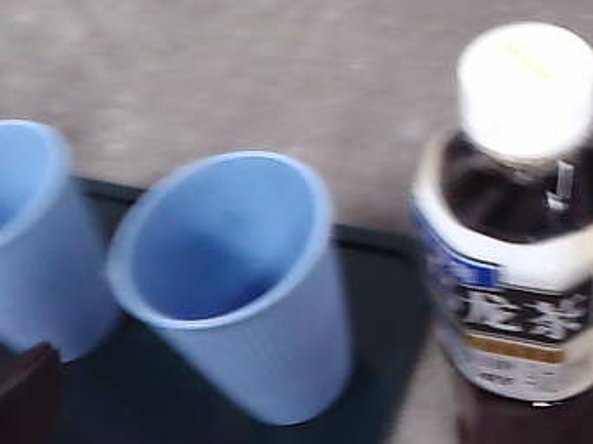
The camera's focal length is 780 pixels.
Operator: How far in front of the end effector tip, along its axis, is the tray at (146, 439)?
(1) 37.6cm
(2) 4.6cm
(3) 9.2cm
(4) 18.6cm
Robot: 4
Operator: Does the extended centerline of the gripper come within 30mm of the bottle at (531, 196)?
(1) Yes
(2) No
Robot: 2
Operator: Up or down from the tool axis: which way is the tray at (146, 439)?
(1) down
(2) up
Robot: 1
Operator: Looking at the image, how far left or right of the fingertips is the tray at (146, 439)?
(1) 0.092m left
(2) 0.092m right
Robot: 1
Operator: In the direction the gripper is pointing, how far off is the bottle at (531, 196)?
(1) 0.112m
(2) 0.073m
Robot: 2
